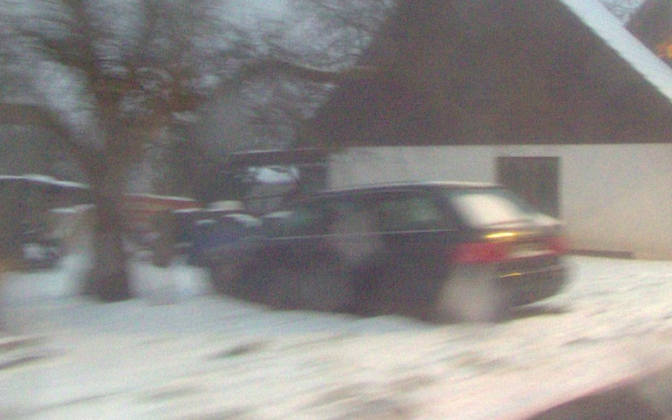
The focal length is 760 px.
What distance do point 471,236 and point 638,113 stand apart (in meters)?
10.8

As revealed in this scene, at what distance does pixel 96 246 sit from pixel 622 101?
38.2 feet

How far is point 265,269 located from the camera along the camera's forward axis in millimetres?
8756

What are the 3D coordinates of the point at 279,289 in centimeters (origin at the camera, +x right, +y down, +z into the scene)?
(-64, 85, 852)

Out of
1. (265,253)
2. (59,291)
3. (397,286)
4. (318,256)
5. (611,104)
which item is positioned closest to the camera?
(397,286)

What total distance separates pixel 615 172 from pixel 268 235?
10154mm

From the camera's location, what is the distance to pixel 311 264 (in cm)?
798

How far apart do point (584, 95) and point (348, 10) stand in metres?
9.32

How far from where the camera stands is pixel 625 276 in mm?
11684

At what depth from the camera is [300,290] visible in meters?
8.28

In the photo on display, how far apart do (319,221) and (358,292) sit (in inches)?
34.4

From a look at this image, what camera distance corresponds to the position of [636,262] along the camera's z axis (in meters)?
14.1

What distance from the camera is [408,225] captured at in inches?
282

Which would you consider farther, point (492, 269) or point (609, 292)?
point (609, 292)

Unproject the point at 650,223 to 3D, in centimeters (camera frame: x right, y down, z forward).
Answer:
(635, 24, 1621)

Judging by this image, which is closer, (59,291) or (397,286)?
(397,286)

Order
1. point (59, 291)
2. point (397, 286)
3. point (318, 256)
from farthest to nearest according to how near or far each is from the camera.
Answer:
point (59, 291) > point (318, 256) > point (397, 286)

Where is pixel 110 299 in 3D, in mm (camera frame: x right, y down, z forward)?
(-2760, 1062, 9097)

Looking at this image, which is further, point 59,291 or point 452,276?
point 59,291

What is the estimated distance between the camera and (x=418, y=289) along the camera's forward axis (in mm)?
7040

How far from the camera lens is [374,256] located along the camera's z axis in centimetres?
749

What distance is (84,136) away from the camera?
891 cm

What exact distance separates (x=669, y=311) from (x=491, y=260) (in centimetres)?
222
